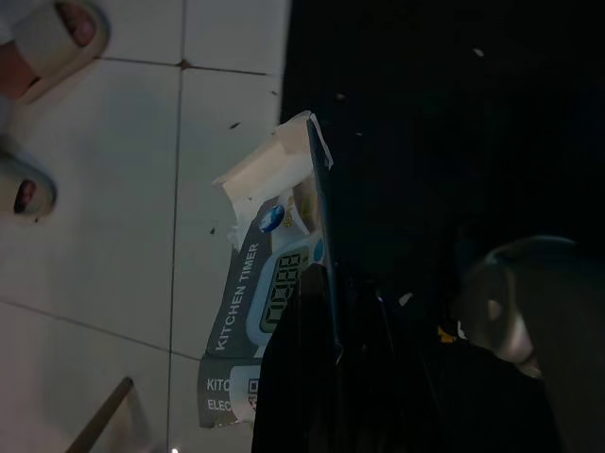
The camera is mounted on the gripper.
<question>Determine the additional camera distance of the spot at pixel (257, 75) over the spot at pixel (302, 161). Reply in plain English.</question>
<answer>Compared with the spot at pixel (302, 161), the spot at pixel (257, 75) is farther from the lens by 18.1 inches.</answer>
<question>Determine the additional camera distance of the spot at pixel (241, 71) over the spot at pixel (521, 304). Reply in plain English.</question>
<answer>Compared with the spot at pixel (521, 304), the spot at pixel (241, 71) is farther from the lens by 15.2 inches.</answer>
<question>Determine the additional camera distance of the spot at pixel (66, 73) over the spot at pixel (312, 151). Reply in plain English.</question>
<answer>Compared with the spot at pixel (312, 151), the spot at pixel (66, 73) is farther from the lens by 21.5 inches.</answer>
<question>Let me know the depth of the spot at pixel (165, 350). Reply in plain English.</question>
<answer>Along the camera's viewing axis, the spot at pixel (165, 350) is 31.1 inches out.</answer>
<question>Estimate, in the real 3D scene, the distance from the spot at pixel (241, 71) to the spot at pixel (257, 75). Reply in plain English.</question>
<answer>The distance from the spot at pixel (241, 71) to the spot at pixel (257, 75) is 1.2 inches.</answer>
<question>what is distance between the spot at pixel (165, 350) and the spot at pixel (66, 73)
Reply in plain English.</question>
<answer>The estimated distance from the spot at pixel (66, 73) to the spot at pixel (165, 350) is 22.1 inches.</answer>
